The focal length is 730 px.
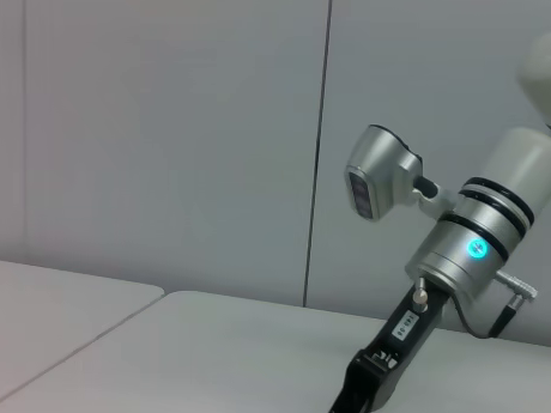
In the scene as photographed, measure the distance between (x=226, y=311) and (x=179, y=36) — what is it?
33.2cm

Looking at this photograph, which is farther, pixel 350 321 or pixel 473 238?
pixel 350 321

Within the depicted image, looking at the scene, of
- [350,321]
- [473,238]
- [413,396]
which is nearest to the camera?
[473,238]

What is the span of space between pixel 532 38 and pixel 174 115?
420 millimetres

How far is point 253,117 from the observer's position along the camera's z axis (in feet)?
2.884

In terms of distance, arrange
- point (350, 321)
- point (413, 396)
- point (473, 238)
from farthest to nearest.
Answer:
point (350, 321), point (413, 396), point (473, 238)

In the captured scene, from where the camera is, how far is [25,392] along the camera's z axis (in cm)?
61.0

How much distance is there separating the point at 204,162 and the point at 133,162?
3.68 inches

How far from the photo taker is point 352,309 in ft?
2.916

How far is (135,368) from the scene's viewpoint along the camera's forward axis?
2.206ft

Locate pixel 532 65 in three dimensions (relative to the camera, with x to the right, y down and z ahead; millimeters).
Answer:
(188, -103, 539)

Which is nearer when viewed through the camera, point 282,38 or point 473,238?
point 473,238

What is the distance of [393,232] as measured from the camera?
86.3 cm

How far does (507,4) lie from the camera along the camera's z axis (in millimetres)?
791

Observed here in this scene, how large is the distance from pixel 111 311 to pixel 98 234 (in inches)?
6.64

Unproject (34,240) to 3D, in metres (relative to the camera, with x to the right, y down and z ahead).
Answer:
(-0.321, 0.045, 0.979)

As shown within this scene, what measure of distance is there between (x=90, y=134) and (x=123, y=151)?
0.048m

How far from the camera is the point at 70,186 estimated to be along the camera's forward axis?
95.3cm

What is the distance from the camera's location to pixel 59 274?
0.939 metres

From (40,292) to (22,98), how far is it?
0.838 feet

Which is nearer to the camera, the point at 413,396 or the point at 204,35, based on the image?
the point at 413,396

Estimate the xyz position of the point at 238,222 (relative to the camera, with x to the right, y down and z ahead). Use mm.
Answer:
(-45, 19, 907)

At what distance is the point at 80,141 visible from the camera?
3.075ft
